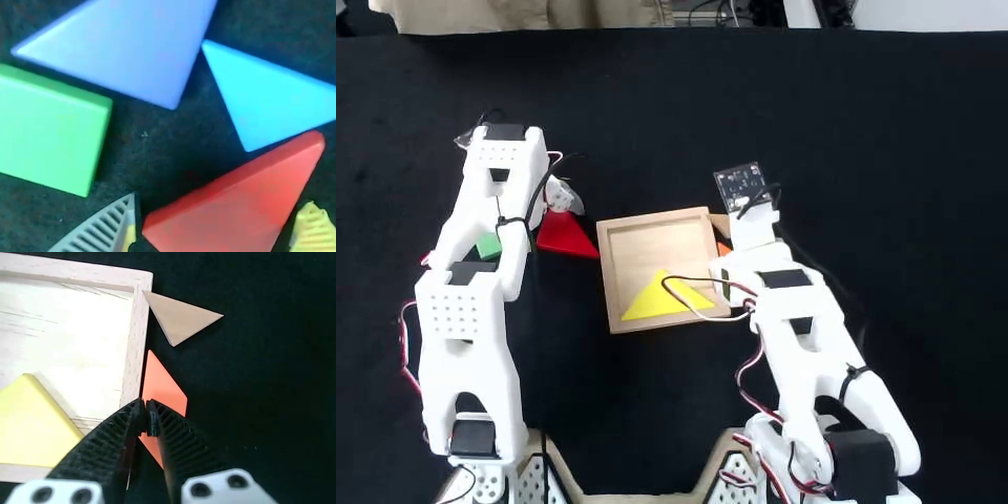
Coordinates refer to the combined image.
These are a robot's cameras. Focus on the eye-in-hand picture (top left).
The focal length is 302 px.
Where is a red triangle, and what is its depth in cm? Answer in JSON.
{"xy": [229, 226], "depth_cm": 10.9}
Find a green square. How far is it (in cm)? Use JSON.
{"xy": [46, 129], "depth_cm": 9.2}
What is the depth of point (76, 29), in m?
0.07
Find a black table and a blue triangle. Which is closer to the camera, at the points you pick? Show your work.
Black table: at (169, 152), depth ≈ 10.7 cm
Blue triangle: at (270, 99), depth ≈ 8.2 cm
Compare the depths: 8.2 < 10.7
Closer: blue triangle
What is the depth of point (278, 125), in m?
0.09
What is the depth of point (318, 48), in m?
0.08
